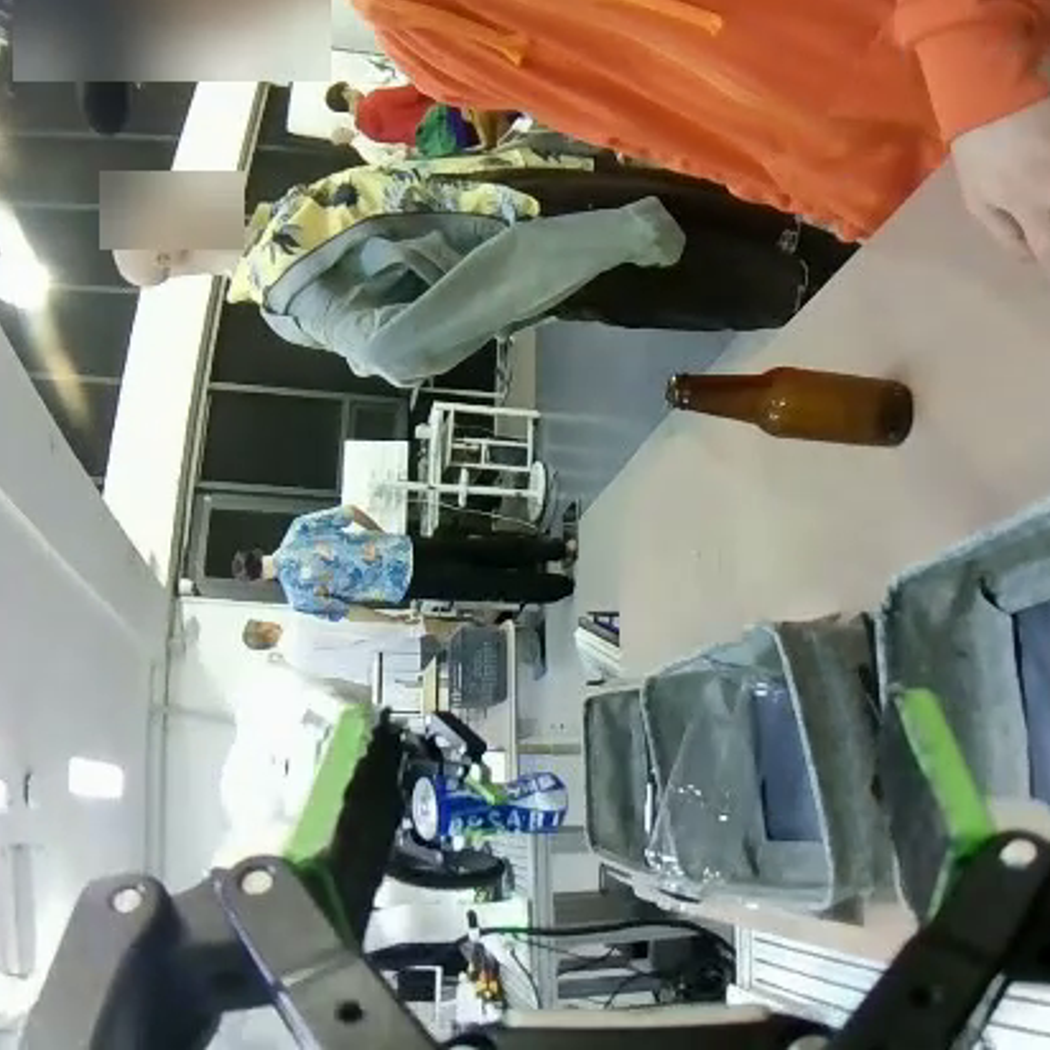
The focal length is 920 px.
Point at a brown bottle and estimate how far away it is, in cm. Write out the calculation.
Position in the image: (819, 406)
Endpoints: (785, 437), (792, 369)
Span in pixels = √((792 - 785)² + (437 - 369)²) = 68 px
Actual span ≈ 5.1 cm
Distance = focal length × actual span / span in pixels = 920 × 5.1 / 68 = 69.0 cm
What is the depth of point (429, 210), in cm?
133.5
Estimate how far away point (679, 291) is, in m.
1.52
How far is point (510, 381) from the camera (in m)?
5.58
